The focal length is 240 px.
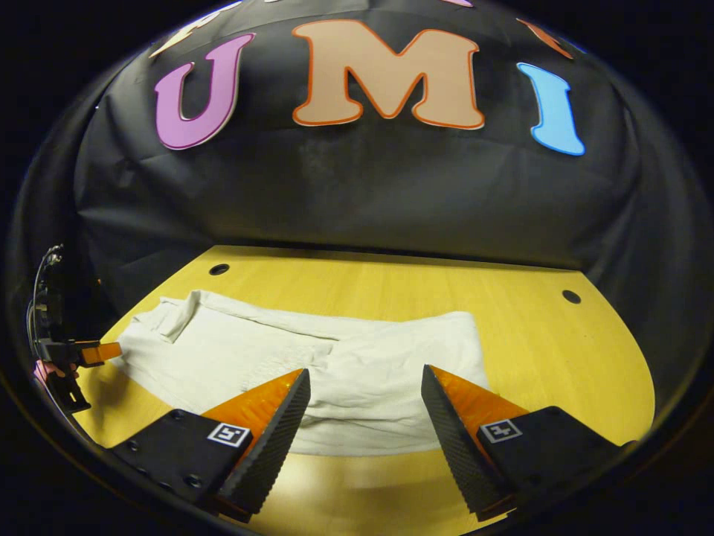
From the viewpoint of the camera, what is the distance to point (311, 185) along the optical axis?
43.5cm

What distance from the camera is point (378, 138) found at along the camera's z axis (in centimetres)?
37.2

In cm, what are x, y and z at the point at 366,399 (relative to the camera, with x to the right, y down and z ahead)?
(0.8, 14.1, 19.6)

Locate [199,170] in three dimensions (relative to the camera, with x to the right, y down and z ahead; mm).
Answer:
(-334, -238, 386)

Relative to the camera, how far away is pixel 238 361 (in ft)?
0.914

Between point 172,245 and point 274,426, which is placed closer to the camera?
point 274,426

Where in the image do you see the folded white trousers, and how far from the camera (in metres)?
(333, 364), 0.253 metres

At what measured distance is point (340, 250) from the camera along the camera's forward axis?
59.2 centimetres

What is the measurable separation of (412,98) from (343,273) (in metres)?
0.426

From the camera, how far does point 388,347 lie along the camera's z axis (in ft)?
0.902

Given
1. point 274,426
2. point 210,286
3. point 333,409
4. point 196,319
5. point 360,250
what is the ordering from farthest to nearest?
point 360,250 > point 210,286 > point 196,319 > point 333,409 > point 274,426

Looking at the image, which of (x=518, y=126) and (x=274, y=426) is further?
(x=518, y=126)

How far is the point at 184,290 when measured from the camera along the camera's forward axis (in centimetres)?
42.5

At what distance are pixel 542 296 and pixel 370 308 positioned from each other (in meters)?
0.398

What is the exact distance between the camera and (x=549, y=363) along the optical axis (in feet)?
0.848

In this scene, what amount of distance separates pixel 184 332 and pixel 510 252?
0.702 m

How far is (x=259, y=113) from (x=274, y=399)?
48.0 centimetres

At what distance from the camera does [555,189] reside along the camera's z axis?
37.0 centimetres
